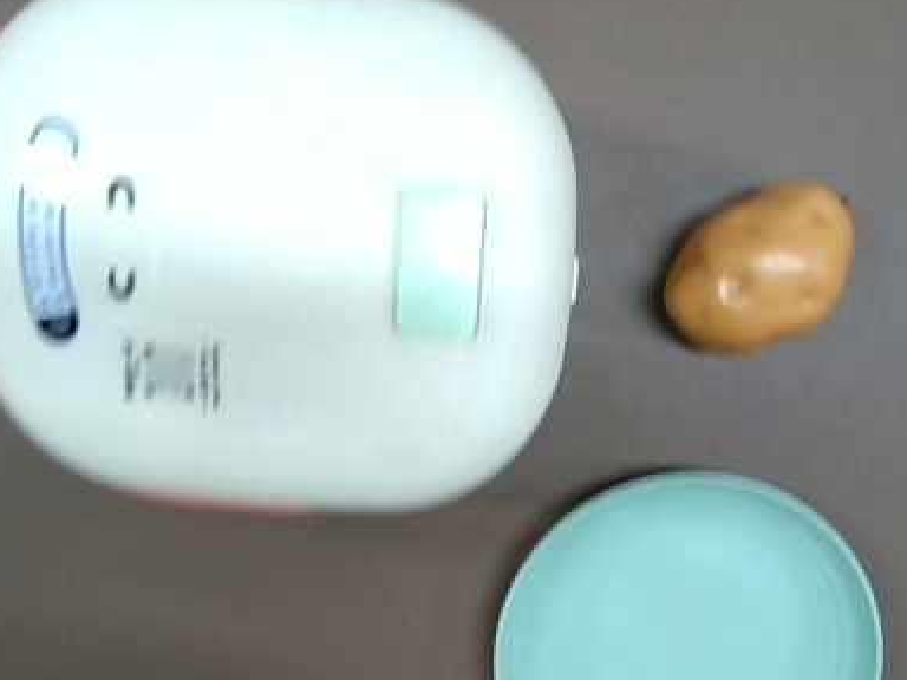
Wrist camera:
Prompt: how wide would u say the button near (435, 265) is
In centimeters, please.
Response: Roughly 2.6 centimeters

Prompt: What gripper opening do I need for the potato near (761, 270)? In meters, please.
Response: Roughly 0.090 meters

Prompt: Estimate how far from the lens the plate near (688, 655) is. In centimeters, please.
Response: Roughly 47.9 centimeters

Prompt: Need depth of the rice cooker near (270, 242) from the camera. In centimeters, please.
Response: Roughly 26.5 centimeters

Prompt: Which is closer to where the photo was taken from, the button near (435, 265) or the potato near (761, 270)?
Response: The button

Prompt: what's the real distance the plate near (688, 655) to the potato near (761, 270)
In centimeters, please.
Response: Roughly 20.2 centimeters

